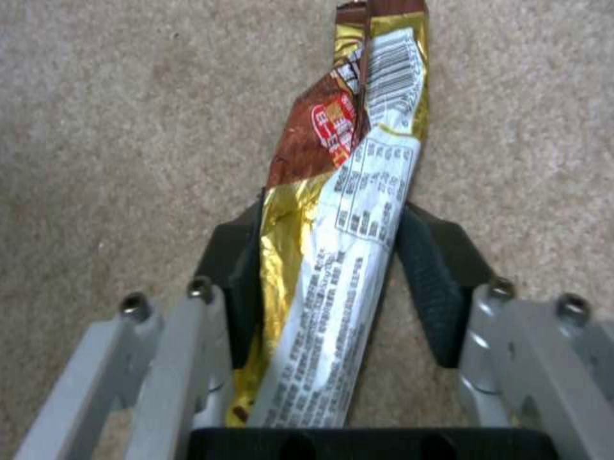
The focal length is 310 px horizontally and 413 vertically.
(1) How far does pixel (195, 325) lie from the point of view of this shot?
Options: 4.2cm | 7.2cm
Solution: 7.2cm
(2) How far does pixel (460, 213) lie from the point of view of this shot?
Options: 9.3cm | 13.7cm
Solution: 13.7cm
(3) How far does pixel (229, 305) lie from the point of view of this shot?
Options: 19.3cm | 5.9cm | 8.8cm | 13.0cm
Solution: 8.8cm
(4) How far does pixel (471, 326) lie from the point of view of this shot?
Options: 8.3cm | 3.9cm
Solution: 8.3cm
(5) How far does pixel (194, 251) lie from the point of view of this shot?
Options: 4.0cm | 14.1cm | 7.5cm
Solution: 14.1cm
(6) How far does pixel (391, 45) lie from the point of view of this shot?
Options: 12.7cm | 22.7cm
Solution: 12.7cm
